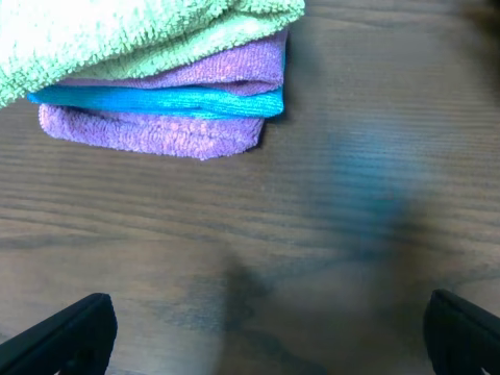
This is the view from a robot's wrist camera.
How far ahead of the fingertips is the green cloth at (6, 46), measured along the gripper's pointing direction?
The green cloth at (6, 46): 0.078 metres.
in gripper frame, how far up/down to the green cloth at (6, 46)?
Move 0.064 metres up.
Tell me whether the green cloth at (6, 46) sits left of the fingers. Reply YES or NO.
YES.
